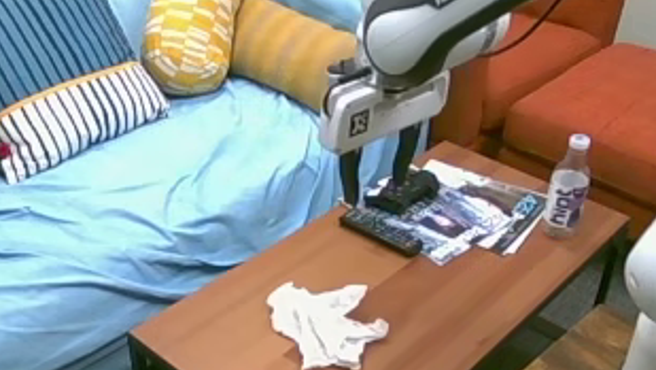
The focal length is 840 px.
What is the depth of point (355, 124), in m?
1.016
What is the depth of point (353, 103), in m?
0.994
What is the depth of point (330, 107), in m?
0.993
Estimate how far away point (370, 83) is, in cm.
100.9
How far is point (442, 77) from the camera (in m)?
1.079
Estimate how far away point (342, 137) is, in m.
1.011
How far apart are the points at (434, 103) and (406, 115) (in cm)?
5.1
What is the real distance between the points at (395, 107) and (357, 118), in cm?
6.4
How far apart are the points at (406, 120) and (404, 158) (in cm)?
6.9
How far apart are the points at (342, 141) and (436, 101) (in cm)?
16.5
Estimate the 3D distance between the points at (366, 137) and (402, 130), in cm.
9.4
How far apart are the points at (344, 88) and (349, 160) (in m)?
0.105
